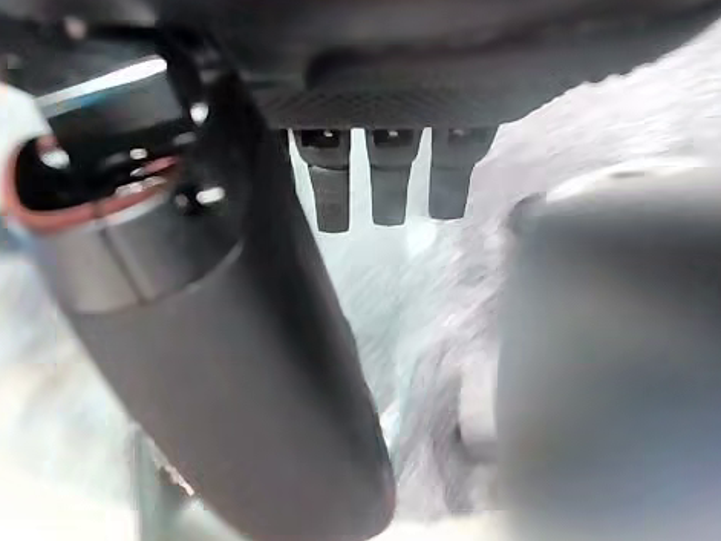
The distance between the lens and the spot at pixel <397, 108> is 3 inches.
The estimated distance from the spot at pixel <660, 34> to the spot at pixel <294, 500> is 3 inches.
In camera coordinates, the spot at pixel <294, 500> has a depth of 3 inches.
Of the spot at pixel <75, 227> and the spot at pixel <704, 104>, the one farther from the camera is the spot at pixel <704, 104>.
The spot at pixel <662, 83> has a depth from the camera of 21 inches.
